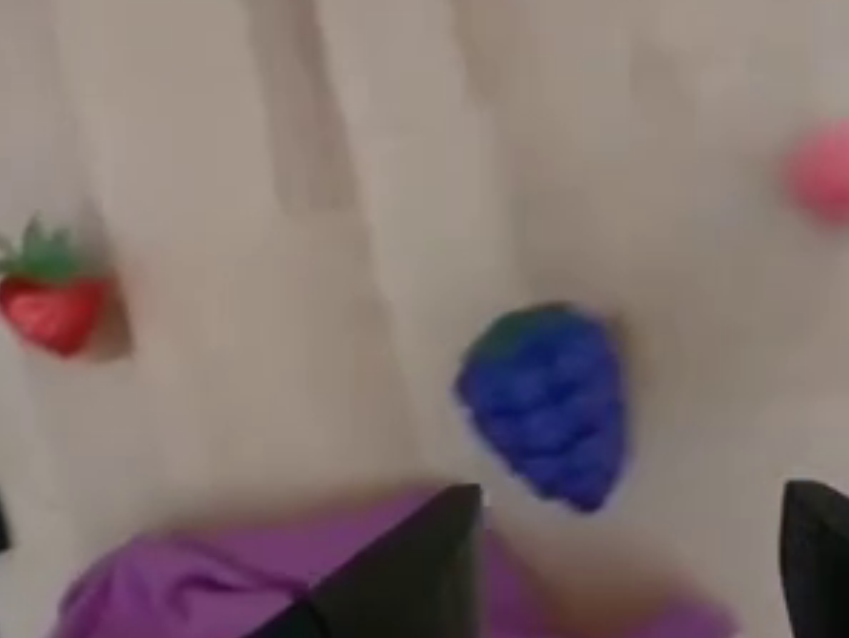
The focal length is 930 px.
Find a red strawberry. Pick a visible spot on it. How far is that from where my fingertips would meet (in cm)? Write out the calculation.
Where the fingertips would meet: pixel (630, 522), depth: about 10.9 cm
Red strawberry: pixel (52, 296), depth: about 30.0 cm
Forward = object depth - fingertip depth = 30.0 - 10.9 = 19.1 cm
Right of the fingertips: about -17.0 cm
Down from the fingertips: about -4.1 cm
Distance = sqrt(forward^2 + right^2 + down^2) = sqrt(19.1^2 + (-17.0)^2 + (-4.1)^2) = 25.9 cm
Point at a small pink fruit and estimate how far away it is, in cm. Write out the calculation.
Position in the image: (844, 158)
Opposite edges: (843, 121), (843, 224)
Size in pixels = 224 - 121 = 103 px
Actual size: about 2.8 cm
Distance = focal length * actual size / size in pixels = 930 * 2.8 / 103 = 25.3 cm
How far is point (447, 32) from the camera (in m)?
0.288
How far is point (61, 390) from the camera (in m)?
0.334
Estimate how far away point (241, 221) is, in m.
0.310
